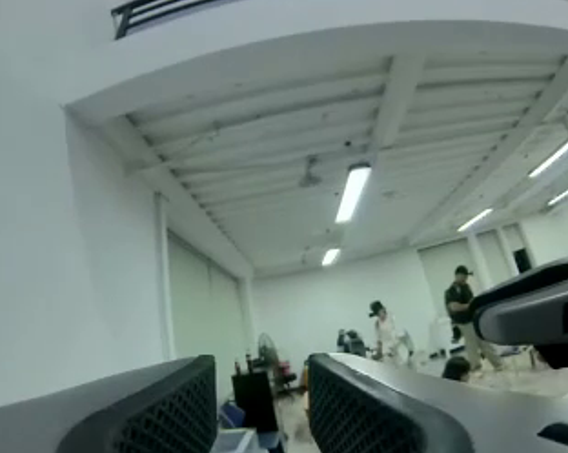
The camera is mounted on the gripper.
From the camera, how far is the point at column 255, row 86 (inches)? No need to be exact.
around 67 inches
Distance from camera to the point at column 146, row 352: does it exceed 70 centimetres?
yes
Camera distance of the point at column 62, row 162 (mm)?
around 1112 millimetres
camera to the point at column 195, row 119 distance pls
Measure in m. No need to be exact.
around 1.85 metres
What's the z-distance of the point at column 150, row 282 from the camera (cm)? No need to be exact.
around 184 centimetres
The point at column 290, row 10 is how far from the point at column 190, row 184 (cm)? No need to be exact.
around 188 centimetres
